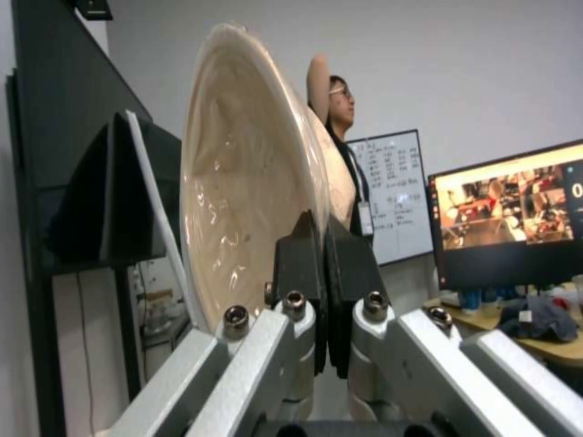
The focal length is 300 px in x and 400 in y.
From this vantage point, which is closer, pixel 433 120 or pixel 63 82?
pixel 63 82

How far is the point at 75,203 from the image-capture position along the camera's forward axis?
73.4 centimetres

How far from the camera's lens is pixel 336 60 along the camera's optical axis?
9.283ft

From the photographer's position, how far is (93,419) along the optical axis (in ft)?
3.260

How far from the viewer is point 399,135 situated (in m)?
2.827

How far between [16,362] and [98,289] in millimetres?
326

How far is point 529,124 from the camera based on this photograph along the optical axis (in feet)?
9.815

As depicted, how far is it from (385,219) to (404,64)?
117.6 cm

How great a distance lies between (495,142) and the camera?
2956 mm

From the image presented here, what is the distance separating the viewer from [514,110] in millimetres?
2980

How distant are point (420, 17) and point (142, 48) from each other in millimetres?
2667

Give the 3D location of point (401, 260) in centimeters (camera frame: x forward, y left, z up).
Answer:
(280.2, -104.3, -29.6)

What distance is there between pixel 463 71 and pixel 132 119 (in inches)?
121.66

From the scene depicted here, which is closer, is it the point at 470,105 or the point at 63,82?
the point at 63,82

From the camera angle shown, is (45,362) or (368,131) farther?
(368,131)

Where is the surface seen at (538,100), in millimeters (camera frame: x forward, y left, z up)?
(3007, -2535, 913)

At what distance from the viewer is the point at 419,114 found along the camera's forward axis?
9.490 ft
